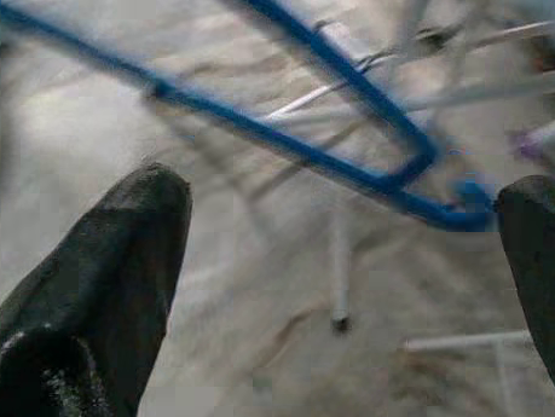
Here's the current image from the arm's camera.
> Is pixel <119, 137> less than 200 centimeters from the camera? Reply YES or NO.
YES
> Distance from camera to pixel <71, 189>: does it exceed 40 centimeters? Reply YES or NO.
YES
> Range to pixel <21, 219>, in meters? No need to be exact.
I'd estimate 0.83 meters.
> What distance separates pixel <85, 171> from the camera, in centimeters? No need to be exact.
That's 87 centimeters.
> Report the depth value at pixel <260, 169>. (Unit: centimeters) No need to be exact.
It's 102 centimeters away.
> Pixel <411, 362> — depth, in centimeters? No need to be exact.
Maybe 101 centimeters.
